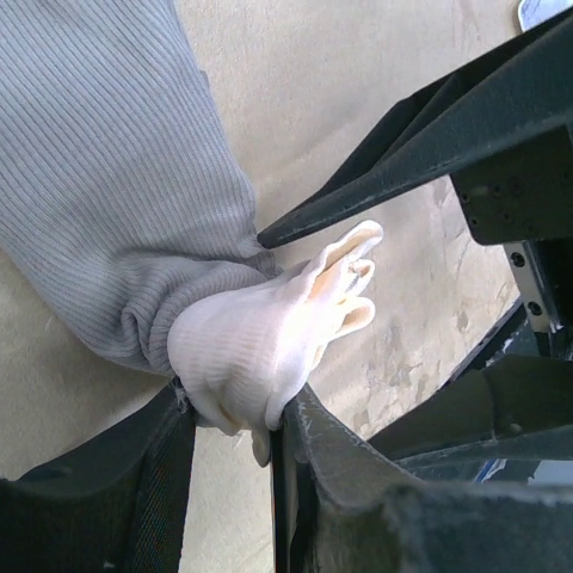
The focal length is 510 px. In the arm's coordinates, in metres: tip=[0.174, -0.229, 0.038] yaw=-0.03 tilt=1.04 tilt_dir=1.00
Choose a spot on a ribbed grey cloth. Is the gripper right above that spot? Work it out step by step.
Ribbed grey cloth: pixel (47, 92)
Where the gripper would land: (180, 365)
Offset right in the picture: about -0.052 m
Offset up in the picture: about 0.072 m
Picture right, in the arm's axes = (cos(yaw), sin(yaw)) = (cos(-0.03), sin(-0.03)) = (1.000, -0.030)
Picture up, in the arm's axes = (-sin(yaw), cos(yaw)) = (0.030, 1.000)
Move = offset right * picture right + offset up * picture up = -0.052 * (1.000, -0.030) + 0.072 * (0.030, 1.000) = (-0.050, 0.074) m
Target = tip + move = (0.174, -0.229) + (-0.050, 0.074) = (0.124, -0.155) m
Length of the move = sqrt((-0.050)^2 + 0.074^2) = 0.089 m
Lined up (within 0.02 m)? 0.089 >= 0.02, so no
